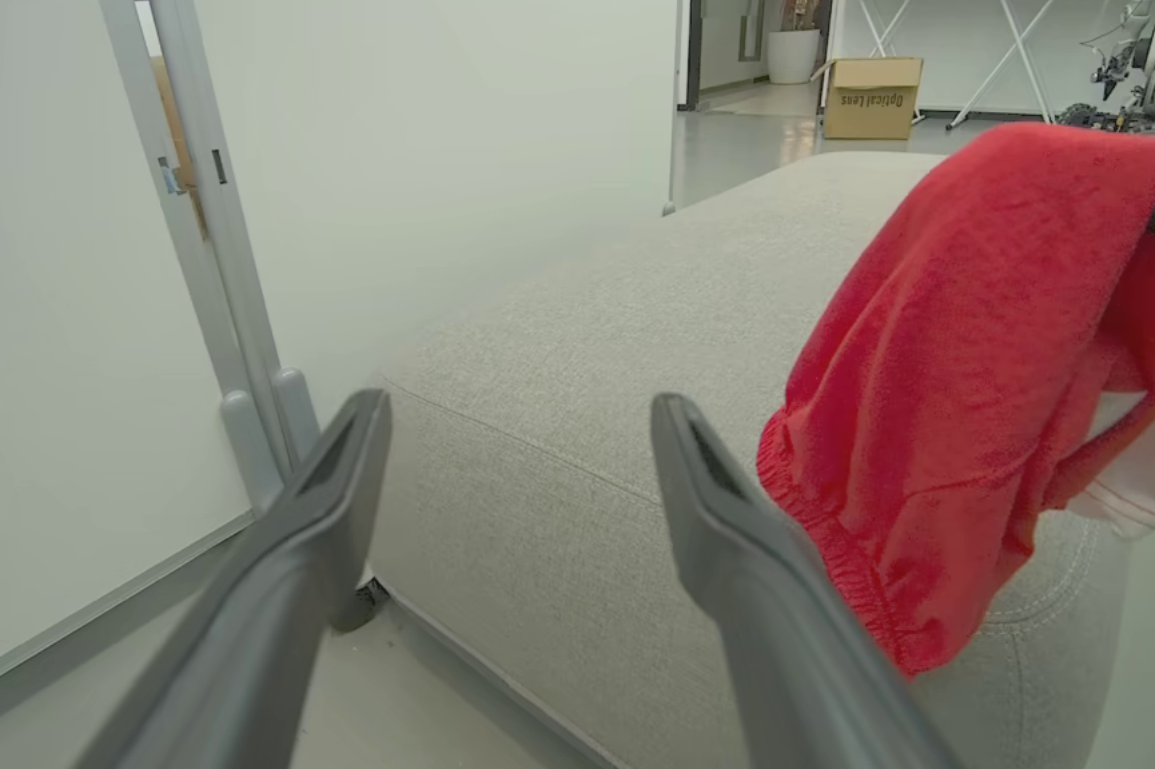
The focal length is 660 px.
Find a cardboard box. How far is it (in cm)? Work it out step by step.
Pixel: (871, 98)
Edges: (827, 98), (916, 98)
Apparent span = 916 − 827 = 89 px
Real span ≈ 39.1 cm
Depth = focal length × real span / apparent span = 660 × 39.1 / 89 = 290.0 cm
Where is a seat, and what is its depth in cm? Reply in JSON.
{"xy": [609, 413], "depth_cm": 45.1}
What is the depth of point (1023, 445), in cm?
18.9
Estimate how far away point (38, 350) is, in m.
0.597
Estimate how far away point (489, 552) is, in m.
0.478
